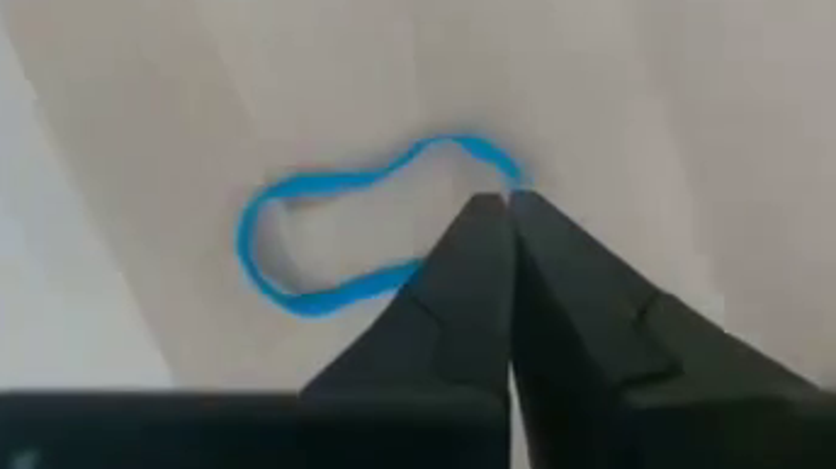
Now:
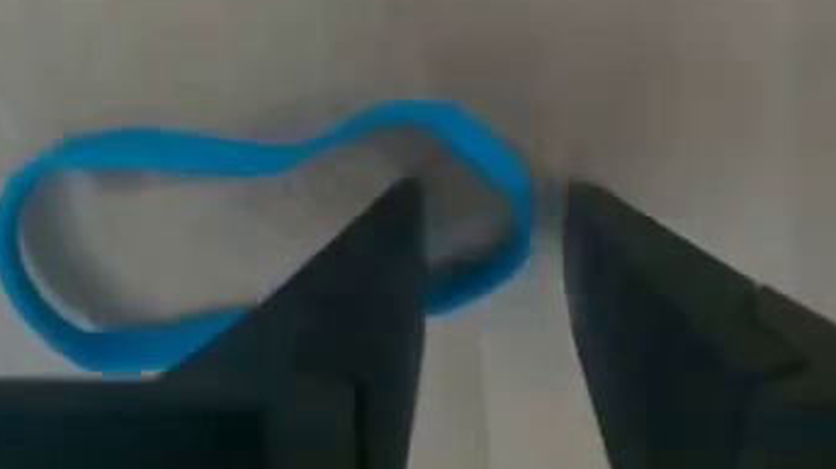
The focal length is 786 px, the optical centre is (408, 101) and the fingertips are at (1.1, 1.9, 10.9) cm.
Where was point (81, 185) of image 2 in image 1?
[278, 209]
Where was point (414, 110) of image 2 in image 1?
[445, 131]
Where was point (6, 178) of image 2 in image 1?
[239, 213]
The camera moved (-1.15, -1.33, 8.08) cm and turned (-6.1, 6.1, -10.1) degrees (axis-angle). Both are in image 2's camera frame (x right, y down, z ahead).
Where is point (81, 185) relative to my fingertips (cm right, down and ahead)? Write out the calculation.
Same point in image 1: (278, 209)
Lens distortion: small
Corrected for the turn = (278, 209) rotated by (6.1, -6.1, 10.1) degrees = (182, 94)
Shift in x = 182 - 81 = 101 px
Pixels from centre = 182 - 408 = -226 px
Depth = (focal length * move right - pixels from centre * move ahead) / shift = (786 * (-1.15) - (-226) * 8.08) / 101 = (-903.9 - (-1826.08)) / 101 = 922.18 / 101 = 9.1 cm
Right of the camera = (x - centre x) * depth / focal length = (81 - 408) * 9.1 / 786 = -3.8 cm
Down from the camera = (y - centre y) * depth / focal length = (185 - 101) * 9.1 / 786 = 1.0 cm
From the fingertips = (right, down, depth) - fingertips = (-3.8, 1.0, 9.1) - (1.1, 1.9, 10.9) = (-4.9, -0.9, -1.8) cm
Would closing now pinch that exact spot? maybe
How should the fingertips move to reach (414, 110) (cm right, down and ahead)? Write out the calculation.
Same point in image 1: (445, 131)
Lens distortion: small
Corrected for the turn = (445, 131) rotated by (6.1, -6.1, 10.1) degrees = (363, 46)
Shift in y = 46 - 110 = -64 px
Pixels from centre = 46 - 101 = -55 px
Depth = (focal length * move down - pixels from centre * move ahead) / shift = (786 * (-1.33) - (-55) * 8.08) / (-64) = (-1045.38 - (-444.4)) / (-64) = -600.98 / (-64) = 9.4 cm
Right of the camera = (x - centre x) * depth / focal length = (414 - 408) * 9.4 / 786 = 0.1 cm
Down from the camera = (y - centre y) * depth / focal length = (110 - 101) * 9.4 / 786 = 0.1 cm
From the fingertips = (right, down, depth) - fingertips = (0.1, 0.1, 9.4) - (1.1, 1.9, 10.9) = (-1.0, -1.8, -1.5) cm
Would closing now pinch that exact spot? no
